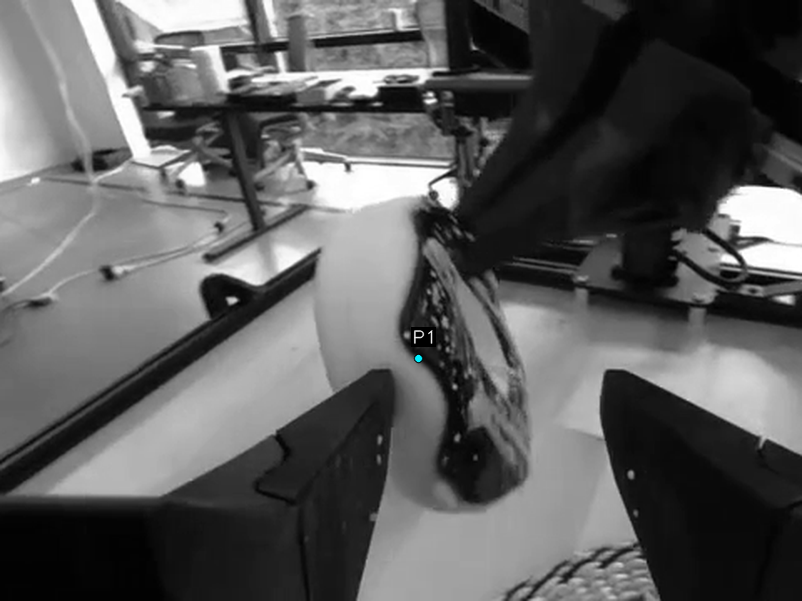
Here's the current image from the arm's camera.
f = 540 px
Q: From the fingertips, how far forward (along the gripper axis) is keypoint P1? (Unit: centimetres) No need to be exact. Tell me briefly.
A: In the gripper's forward direction, the gap from the tips to keypoint P1 measures 1cm.
